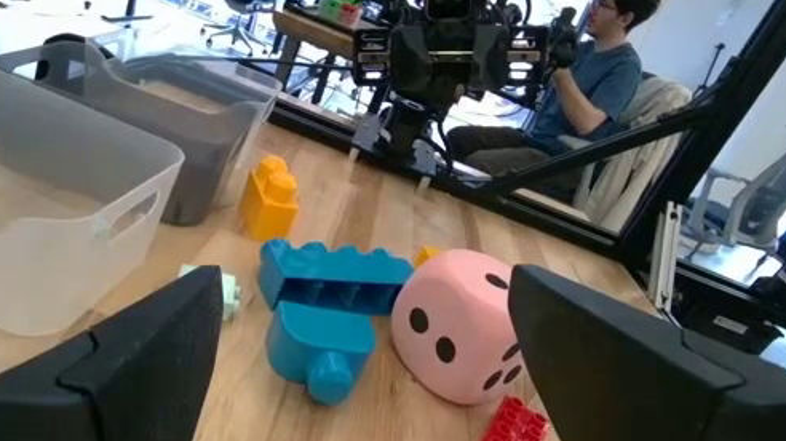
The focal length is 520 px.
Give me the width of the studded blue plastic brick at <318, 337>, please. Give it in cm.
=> 6.2
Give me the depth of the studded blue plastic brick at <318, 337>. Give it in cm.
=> 31.6
